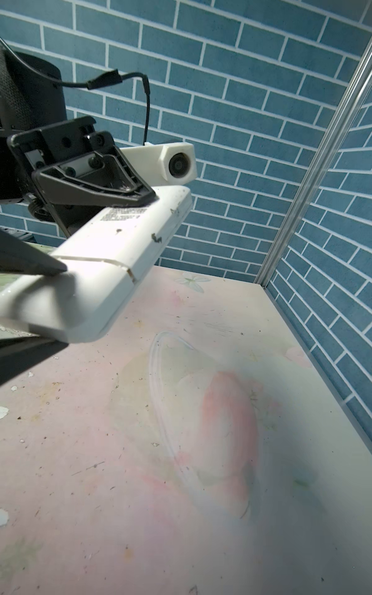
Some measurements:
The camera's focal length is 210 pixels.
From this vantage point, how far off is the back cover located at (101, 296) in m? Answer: 0.084
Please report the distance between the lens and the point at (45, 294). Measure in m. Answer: 0.087
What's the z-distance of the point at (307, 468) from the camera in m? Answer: 0.261
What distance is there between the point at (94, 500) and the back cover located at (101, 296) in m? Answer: 0.229
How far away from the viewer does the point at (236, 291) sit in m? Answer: 0.615
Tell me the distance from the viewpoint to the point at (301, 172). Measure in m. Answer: 0.570
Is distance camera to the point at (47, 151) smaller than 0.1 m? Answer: No.
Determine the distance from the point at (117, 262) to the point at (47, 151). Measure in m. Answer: 0.136
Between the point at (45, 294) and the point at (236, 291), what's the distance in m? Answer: 0.570
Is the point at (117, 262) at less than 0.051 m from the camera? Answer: No.
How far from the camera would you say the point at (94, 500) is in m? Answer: 0.200
